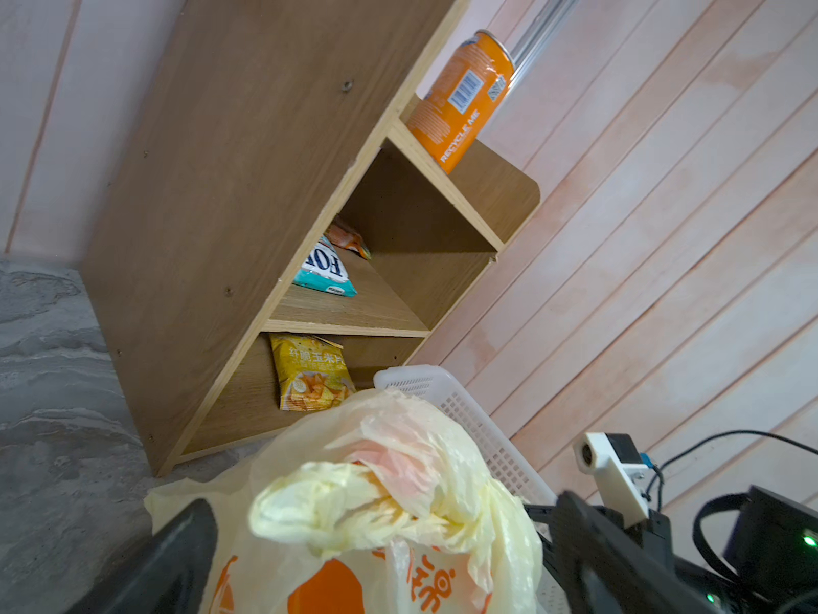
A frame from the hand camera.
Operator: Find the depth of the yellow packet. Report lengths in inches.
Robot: About 18.9 inches
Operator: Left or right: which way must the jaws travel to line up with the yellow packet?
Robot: Left
